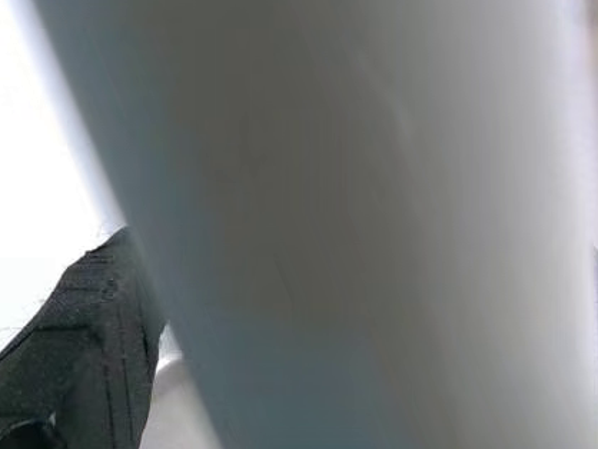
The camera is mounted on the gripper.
How far is the point at (278,40) from where the picture was taken?
A: 22.8 centimetres
B: 4.9 centimetres
C: 2.2 centimetres
D: 10.5 centimetres
B
What depth would a depth sensor at the camera report for the leg seen at (359,205)?
A: 9.9 centimetres
B: 5.3 centimetres
B
Work out how much farther the point at (105,260) lies from the camera than the point at (110,73) does.
A: 1.3 centimetres
B: 0.7 centimetres
C: 2.7 centimetres
C
what is distance of the point at (125,345) to the camera
A: 15.5 centimetres
B: 7.2 centimetres
C: 10.5 centimetres
B
